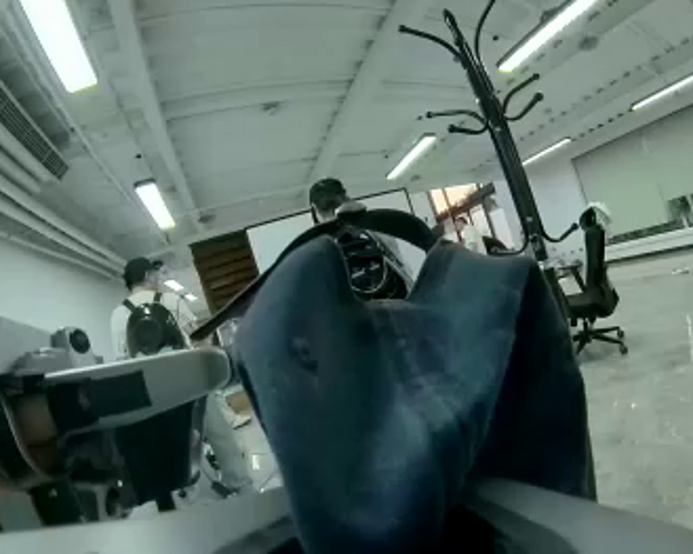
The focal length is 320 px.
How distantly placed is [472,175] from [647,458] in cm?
423.5

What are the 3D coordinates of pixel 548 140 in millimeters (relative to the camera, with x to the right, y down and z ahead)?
(3302, -2401, 4546)

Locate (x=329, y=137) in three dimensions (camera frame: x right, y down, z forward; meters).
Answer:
(-0.223, -1.648, 3.698)

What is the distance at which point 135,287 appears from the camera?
81.82 inches

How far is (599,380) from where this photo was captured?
1.728 meters

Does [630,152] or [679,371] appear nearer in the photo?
[679,371]

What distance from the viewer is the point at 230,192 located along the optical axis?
4.379m

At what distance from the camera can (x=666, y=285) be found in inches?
114.24

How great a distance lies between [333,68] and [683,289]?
4.436 metres

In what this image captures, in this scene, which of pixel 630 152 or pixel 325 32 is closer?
pixel 325 32

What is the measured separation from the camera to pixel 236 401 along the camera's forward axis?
4681mm

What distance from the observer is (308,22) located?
6.557 ft

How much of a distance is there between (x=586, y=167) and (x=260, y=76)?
17.072 feet

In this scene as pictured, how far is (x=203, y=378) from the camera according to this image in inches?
6.18

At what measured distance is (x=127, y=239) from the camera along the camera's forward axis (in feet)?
14.273

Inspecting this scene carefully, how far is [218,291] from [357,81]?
358.4 cm

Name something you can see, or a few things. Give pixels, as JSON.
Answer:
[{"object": "cap", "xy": [394, 392]}]

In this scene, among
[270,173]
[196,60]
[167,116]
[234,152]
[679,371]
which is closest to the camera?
[679,371]
